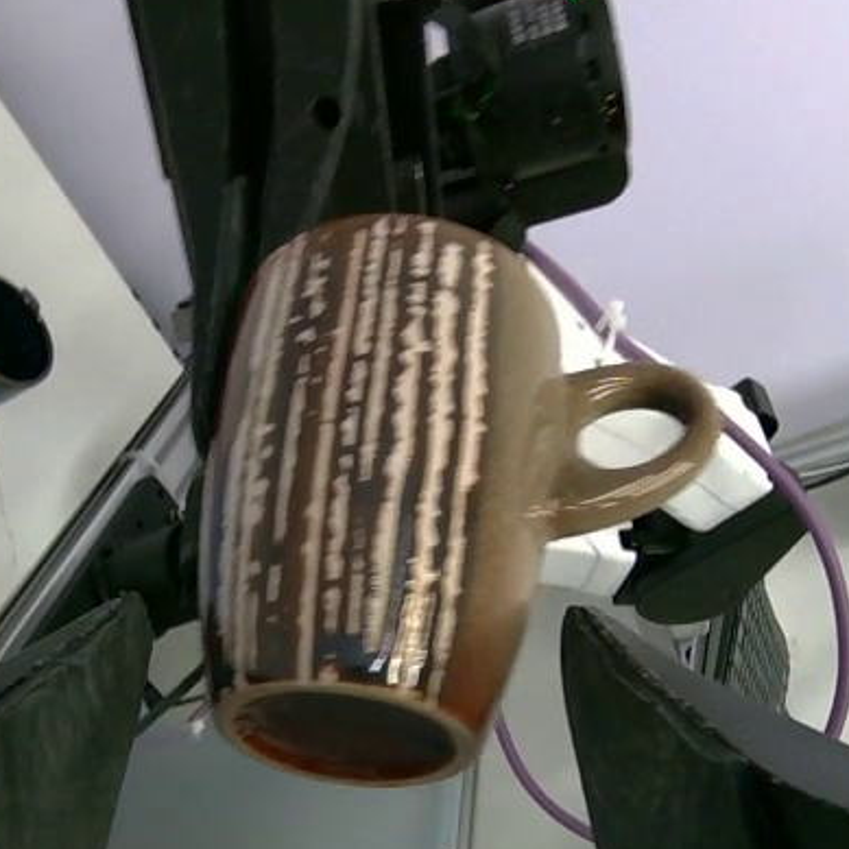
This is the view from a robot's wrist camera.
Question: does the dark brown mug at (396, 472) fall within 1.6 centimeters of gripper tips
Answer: nope

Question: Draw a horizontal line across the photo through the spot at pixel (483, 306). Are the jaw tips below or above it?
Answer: below

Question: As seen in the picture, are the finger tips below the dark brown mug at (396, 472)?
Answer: yep

